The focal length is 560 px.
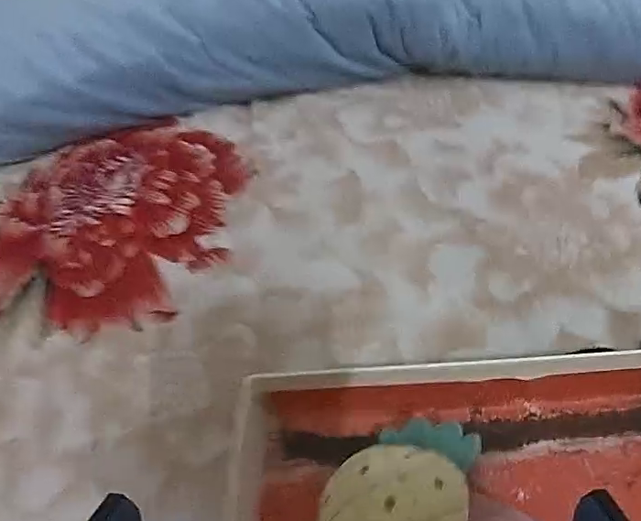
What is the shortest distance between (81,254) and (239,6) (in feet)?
0.87

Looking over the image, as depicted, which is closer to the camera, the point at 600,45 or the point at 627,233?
the point at 627,233

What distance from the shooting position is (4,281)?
397mm

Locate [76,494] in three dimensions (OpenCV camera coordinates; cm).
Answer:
(-12.7, 11.5, 25.3)

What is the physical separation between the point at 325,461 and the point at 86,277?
226 mm

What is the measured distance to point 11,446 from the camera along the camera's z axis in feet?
0.92

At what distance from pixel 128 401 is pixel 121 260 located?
5.03 inches

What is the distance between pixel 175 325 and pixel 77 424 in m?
0.09

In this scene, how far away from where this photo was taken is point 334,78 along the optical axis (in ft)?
1.72

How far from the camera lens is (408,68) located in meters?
0.52

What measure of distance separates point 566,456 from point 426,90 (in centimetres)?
37.8

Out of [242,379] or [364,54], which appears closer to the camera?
[242,379]

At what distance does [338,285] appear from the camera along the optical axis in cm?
34.1

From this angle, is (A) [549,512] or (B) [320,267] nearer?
(A) [549,512]

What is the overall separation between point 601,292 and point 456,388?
122mm

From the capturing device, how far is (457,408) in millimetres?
260

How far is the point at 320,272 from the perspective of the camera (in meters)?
0.35

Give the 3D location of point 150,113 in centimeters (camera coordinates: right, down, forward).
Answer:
(-16.6, -14.8, 52.8)

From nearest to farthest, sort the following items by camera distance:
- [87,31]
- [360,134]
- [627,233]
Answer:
[627,233] < [360,134] < [87,31]

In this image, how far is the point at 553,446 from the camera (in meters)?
0.24

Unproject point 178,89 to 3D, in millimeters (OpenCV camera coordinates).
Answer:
(-136, -166, 514)

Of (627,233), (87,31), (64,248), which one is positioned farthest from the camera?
(87,31)

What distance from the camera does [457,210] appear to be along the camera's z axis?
0.38 m
